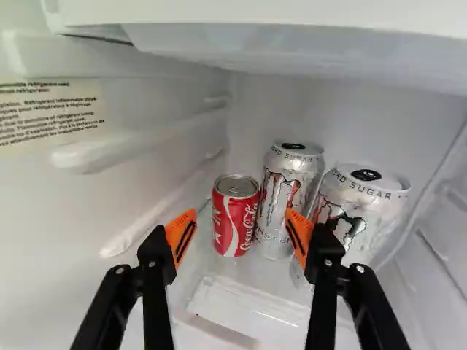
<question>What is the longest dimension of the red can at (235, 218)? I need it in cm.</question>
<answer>About 11 cm.</answer>
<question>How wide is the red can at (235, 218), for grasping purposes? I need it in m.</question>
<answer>About 0.05 m.</answer>
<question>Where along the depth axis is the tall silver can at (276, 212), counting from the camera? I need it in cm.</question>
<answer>About 19 cm.</answer>
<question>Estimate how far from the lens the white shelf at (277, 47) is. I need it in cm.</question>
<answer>About 7 cm.</answer>
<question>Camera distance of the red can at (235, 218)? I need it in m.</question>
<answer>About 0.20 m.</answer>
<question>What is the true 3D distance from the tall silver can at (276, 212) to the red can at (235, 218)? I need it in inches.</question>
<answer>About 2 in.</answer>
